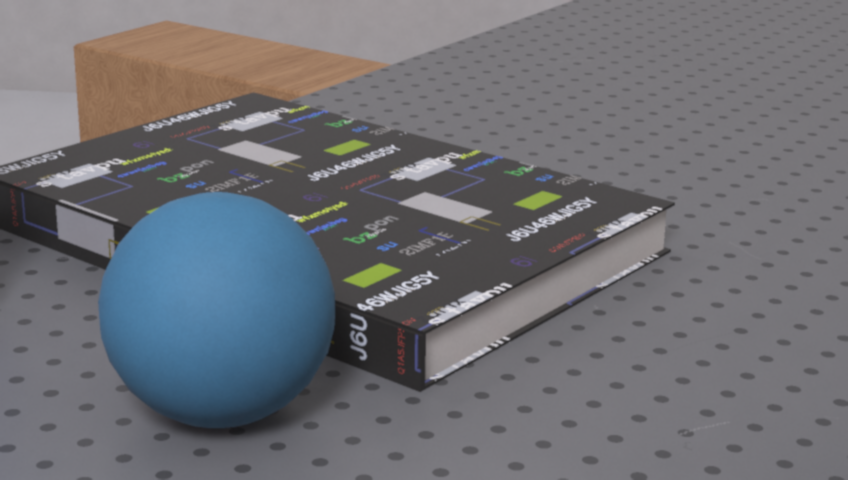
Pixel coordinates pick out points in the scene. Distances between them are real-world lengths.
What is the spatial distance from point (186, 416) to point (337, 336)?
0.062m

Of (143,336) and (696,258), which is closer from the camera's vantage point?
(143,336)

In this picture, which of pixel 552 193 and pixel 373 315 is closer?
pixel 373 315

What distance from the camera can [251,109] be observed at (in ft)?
1.832

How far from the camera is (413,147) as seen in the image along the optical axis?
0.520 metres

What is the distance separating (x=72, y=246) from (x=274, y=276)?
0.145 meters

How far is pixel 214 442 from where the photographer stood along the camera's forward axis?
1.180 ft

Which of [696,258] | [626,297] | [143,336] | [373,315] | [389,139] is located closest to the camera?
[143,336]

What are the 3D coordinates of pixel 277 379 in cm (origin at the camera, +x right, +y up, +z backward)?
(-3.4, -3.2, -34.5)

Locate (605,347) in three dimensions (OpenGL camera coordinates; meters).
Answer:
(0.050, -0.030, -0.413)

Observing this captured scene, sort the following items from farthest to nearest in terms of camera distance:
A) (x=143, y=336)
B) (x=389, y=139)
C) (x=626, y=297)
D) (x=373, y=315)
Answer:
(x=389, y=139)
(x=626, y=297)
(x=373, y=315)
(x=143, y=336)

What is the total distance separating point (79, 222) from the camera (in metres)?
0.458

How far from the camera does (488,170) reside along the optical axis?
498 millimetres

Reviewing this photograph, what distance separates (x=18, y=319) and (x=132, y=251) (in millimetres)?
93

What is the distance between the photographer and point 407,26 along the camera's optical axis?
9.837 feet

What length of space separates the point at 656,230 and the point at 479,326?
0.093 m

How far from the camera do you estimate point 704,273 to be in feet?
1.519

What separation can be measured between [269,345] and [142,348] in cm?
2.9

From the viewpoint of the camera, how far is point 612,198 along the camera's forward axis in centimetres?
47.5

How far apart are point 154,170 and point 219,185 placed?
0.088 ft

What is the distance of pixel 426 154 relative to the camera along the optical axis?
0.513m

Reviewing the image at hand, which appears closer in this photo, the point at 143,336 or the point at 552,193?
the point at 143,336

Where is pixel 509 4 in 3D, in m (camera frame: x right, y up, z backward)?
(0.169, 0.466, -2.964)
